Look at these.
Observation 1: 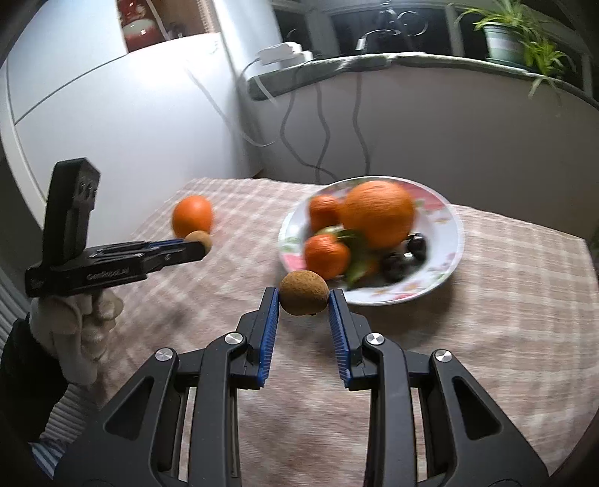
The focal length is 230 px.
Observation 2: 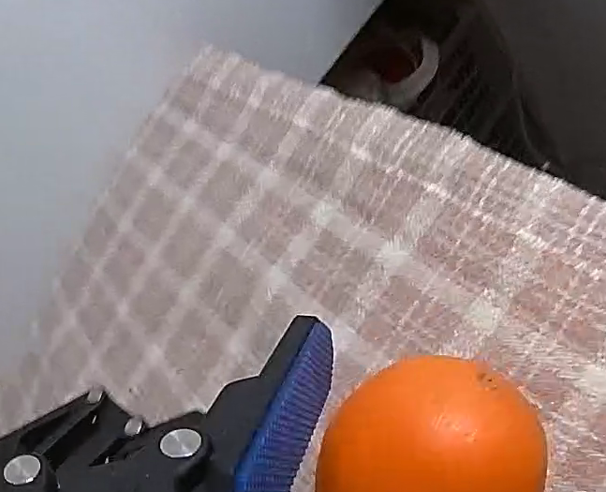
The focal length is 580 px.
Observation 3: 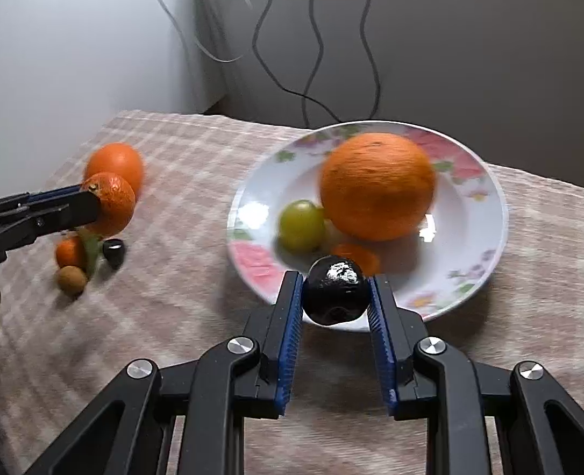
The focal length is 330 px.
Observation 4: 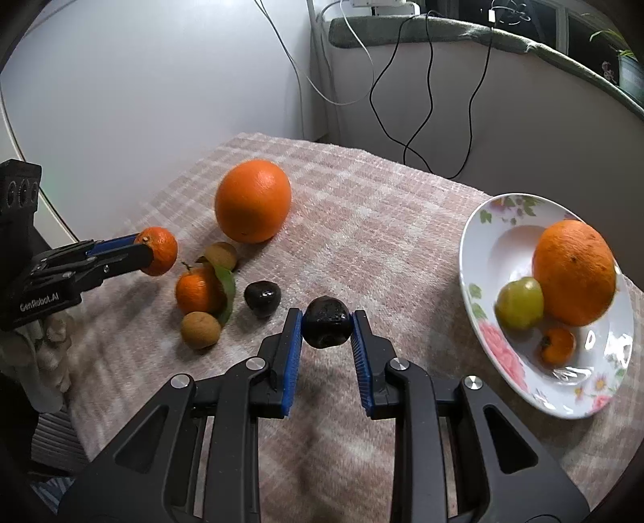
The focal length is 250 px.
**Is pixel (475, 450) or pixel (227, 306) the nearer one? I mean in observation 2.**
pixel (475, 450)

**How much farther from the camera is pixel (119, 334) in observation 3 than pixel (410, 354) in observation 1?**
14.2 centimeters

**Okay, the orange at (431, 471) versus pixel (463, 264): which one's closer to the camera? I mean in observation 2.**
the orange at (431, 471)

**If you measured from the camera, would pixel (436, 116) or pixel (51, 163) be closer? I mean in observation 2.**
pixel (51, 163)

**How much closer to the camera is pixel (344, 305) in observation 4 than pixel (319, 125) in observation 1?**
43.8 centimeters

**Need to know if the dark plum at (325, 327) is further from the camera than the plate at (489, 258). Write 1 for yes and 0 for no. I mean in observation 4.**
0

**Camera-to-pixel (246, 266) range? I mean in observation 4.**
about 19.3 centimeters

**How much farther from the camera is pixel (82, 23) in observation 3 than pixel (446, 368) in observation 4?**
25.7 centimeters

